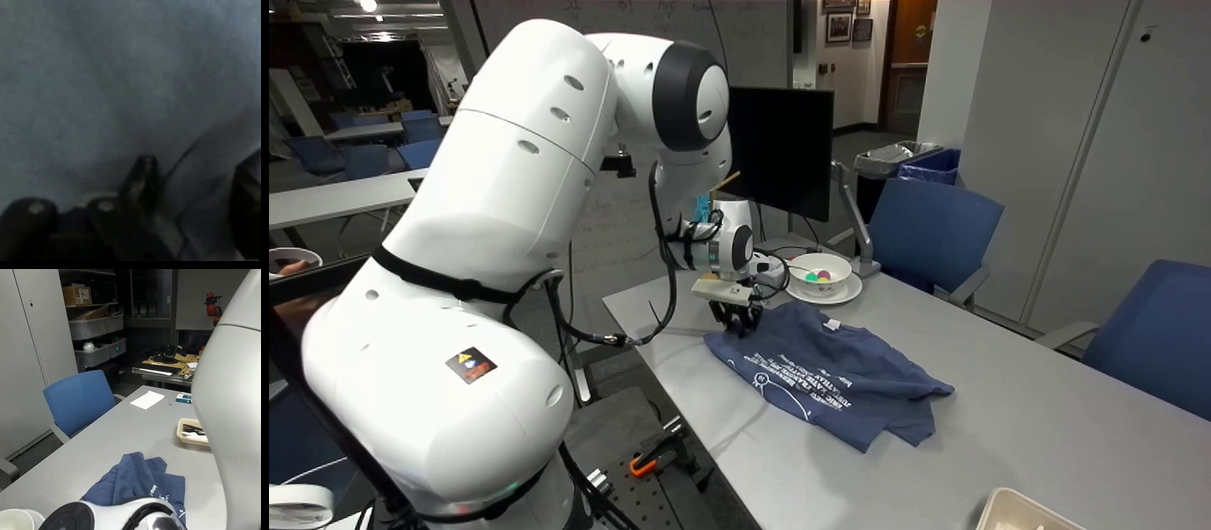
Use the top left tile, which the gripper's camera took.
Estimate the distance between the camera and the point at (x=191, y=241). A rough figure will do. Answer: Around 10 centimeters
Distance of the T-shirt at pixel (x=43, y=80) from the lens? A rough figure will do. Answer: Around 15 centimeters
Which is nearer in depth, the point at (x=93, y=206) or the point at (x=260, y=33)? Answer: The point at (x=93, y=206)
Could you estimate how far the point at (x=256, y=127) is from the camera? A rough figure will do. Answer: Around 15 centimeters
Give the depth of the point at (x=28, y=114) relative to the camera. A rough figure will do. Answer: Around 15 centimeters
